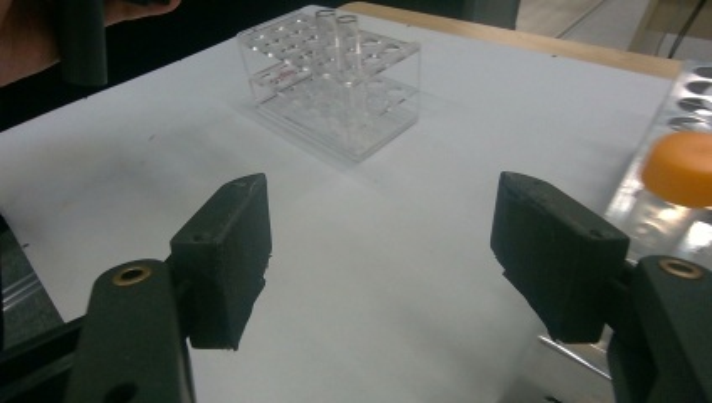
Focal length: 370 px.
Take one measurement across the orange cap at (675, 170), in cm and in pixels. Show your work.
Physical span ≈ 2.0 cm
Opposite edges: (675, 133), (675, 204)
Span in pixels = 204 - 133 = 71 px
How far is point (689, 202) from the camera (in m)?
0.094
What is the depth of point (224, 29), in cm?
70.0
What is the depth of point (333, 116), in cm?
30.4
